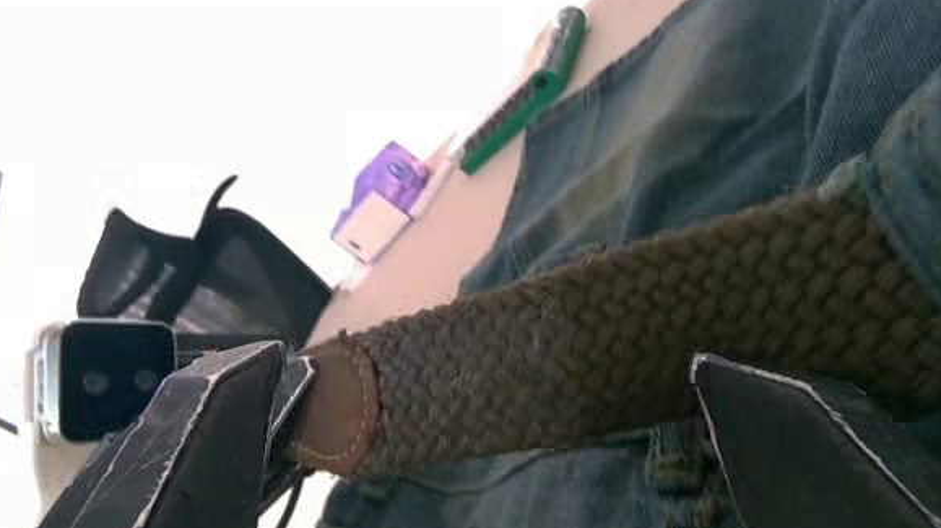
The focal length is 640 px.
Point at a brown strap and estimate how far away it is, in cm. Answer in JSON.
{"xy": [571, 356], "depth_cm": 11.0}
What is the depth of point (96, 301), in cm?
110.6
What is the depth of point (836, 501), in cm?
7.0
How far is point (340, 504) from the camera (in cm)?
27.2
